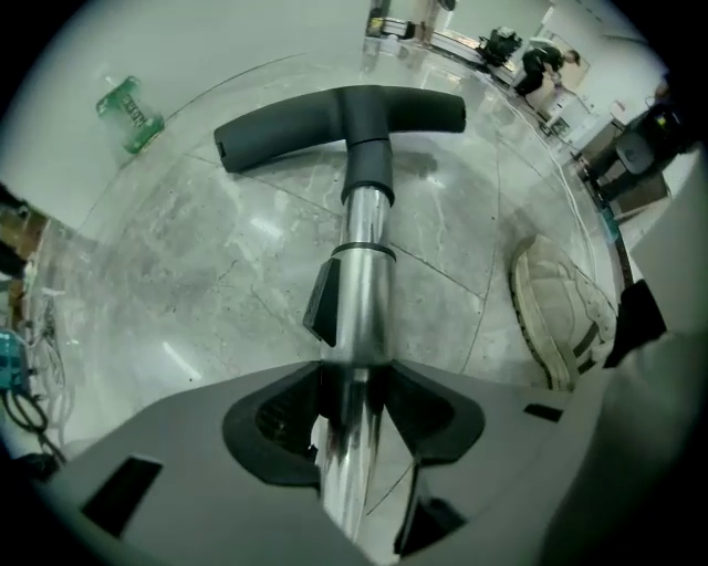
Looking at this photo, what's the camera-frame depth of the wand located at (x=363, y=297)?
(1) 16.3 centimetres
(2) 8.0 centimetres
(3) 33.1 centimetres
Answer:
(2)
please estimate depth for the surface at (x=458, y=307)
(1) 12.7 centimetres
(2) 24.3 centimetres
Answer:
(1)
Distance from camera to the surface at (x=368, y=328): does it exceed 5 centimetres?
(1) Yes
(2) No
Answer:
(1)
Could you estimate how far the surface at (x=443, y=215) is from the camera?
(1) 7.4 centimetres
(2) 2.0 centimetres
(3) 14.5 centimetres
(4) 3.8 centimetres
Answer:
(3)
